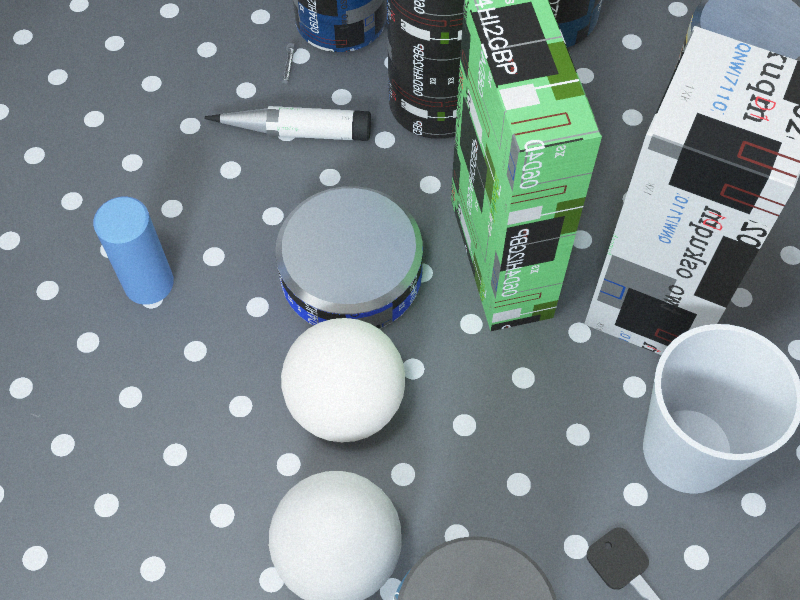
Next, the distance between the bolt at x=287, y=69 and the key at x=620, y=562. Report lengths in centimeters.
Answer:
About 37.8 cm, straight-line.
Determine whether the key at x=620, y=562 is located at a distance greater than 31 cm from the camera. (Y/N)
Answer:
Y.
Find the distance between the box at x=701, y=191 and the cylinder at x=134, y=249. Report lengths in centimeters.
Answer:
They're about 29.8 cm apart.
how far apart the surface at x=550, y=350 and the surface at x=11, y=37
Report lengths in centimeters.
Answer:
Straight line: 42.3 cm.
Find the distance between the bolt at x=287, y=69 and the camera. Report lengths in centimeters.
Answer:
Estimated at 72.4 cm.
How far into the scene is the cylinder at x=134, y=249, counting from the camera in centimeters?
Answer:
The camera is 59.3 cm from the cylinder at x=134, y=249.
What's the depth to the surface at x=550, y=350 in centimeters?
Answer:
Somewhere near 63.4 cm.
